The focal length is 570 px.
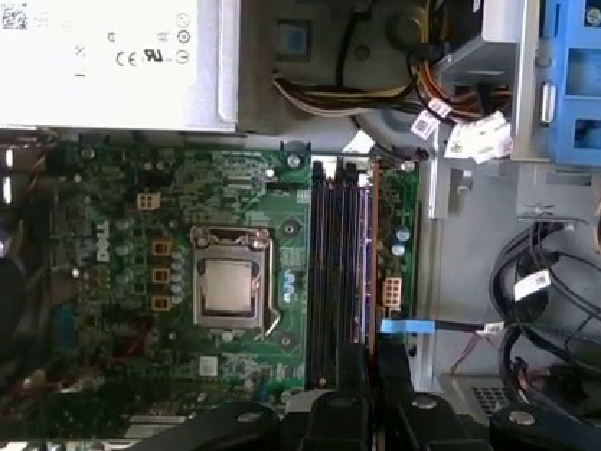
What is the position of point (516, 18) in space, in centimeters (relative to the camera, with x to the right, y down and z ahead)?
(8.1, -7.7, 20.6)

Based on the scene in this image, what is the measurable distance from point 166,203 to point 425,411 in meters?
0.282

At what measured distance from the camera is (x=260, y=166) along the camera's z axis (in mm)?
365

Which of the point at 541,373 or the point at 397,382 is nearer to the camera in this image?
the point at 397,382

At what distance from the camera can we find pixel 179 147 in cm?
36.6

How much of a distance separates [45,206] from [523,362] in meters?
0.308

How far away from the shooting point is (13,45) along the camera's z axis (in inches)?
8.64

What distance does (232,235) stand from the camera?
0.369 m

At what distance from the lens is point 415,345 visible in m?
0.388

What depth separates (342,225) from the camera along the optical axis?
1.181 feet

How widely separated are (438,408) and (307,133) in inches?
10.62

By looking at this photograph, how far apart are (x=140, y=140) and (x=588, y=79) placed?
0.880ft

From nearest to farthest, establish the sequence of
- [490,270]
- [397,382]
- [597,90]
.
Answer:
[397,382]
[597,90]
[490,270]

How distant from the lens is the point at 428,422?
0.112 m

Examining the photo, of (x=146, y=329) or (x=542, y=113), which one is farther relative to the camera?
(x=146, y=329)

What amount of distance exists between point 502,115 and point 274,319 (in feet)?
0.666

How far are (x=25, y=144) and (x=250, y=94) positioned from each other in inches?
6.26

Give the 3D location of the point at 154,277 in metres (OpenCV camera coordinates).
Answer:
(-0.093, 0.033, 0.372)

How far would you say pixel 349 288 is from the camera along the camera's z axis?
36.6 centimetres

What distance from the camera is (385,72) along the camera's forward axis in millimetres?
361

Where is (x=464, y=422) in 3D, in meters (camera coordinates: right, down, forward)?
(0.033, 0.039, 0.113)

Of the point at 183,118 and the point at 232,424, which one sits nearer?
the point at 232,424

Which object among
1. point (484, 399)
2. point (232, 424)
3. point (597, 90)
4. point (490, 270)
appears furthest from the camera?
point (490, 270)
